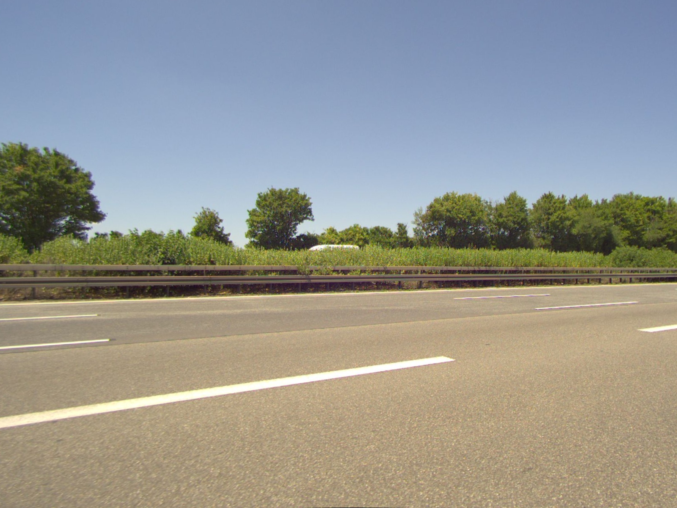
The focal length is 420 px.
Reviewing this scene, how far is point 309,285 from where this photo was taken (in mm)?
19336

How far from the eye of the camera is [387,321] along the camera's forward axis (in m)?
9.89

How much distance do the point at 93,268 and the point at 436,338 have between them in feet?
40.7

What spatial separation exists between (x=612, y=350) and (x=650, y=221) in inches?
3415

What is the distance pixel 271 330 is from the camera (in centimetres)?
843

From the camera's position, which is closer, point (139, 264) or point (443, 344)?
point (443, 344)

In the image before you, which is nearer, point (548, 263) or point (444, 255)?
point (444, 255)

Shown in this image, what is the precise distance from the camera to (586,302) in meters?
14.4

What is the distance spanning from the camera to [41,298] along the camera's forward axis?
13.8m

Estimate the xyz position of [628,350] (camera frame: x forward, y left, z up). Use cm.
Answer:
(684, -492, -157)

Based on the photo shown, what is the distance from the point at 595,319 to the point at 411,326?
16.8ft

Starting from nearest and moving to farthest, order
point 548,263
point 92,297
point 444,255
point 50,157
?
point 92,297 < point 444,255 < point 548,263 < point 50,157

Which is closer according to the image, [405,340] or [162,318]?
[405,340]

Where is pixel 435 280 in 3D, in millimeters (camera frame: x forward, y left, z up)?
(22839, -5393, -1394)

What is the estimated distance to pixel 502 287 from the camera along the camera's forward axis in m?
21.1

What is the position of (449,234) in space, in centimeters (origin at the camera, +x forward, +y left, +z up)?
(5314, -1444, 242)

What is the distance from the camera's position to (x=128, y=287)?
16177mm

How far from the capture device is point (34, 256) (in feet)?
52.5

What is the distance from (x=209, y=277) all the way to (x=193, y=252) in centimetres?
123

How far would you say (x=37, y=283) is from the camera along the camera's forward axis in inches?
542

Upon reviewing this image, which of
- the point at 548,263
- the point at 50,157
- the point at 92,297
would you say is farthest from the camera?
the point at 50,157

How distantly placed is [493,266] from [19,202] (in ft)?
109

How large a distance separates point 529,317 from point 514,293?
23.4 ft
